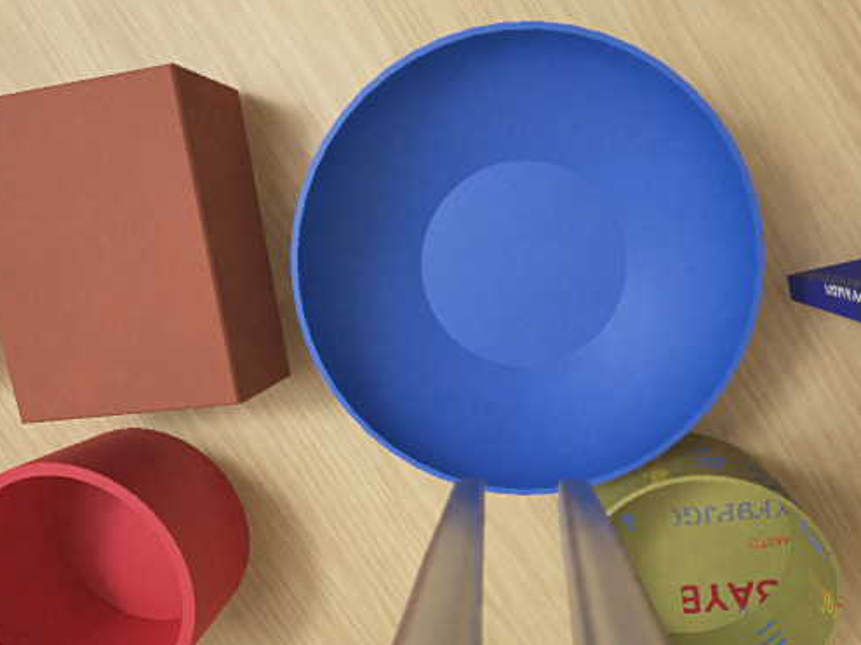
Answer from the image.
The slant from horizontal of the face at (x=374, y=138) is 52°.
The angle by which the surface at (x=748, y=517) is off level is 0°.
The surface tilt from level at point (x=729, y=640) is 89°.
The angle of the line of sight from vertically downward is 15°.
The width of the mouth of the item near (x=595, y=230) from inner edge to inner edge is 5 inches.
